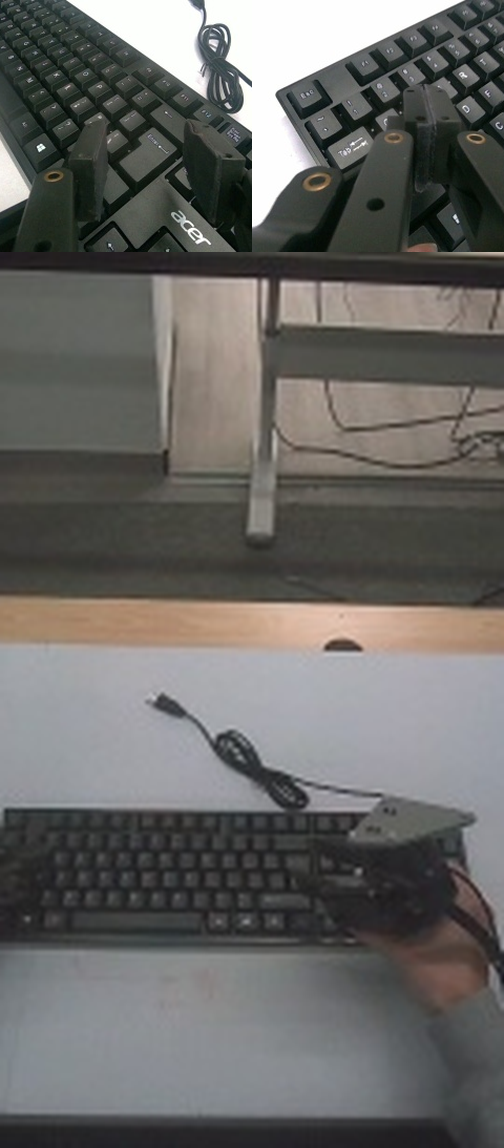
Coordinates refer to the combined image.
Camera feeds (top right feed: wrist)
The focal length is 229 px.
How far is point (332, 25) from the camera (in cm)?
17.5
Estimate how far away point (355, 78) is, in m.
0.14
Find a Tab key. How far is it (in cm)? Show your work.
Location: (351, 147)
Edges: (332, 161), (371, 137)
Span in pixels = sqrt((371 - 332)^2 + (161 - 137)^2) = 46 px
Physical span ≈ 2.3 cm
Depth = focal length * physical span / span in pixels = 229 * 2.3 / 46 = 11.4 cm
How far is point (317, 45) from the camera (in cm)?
16.5
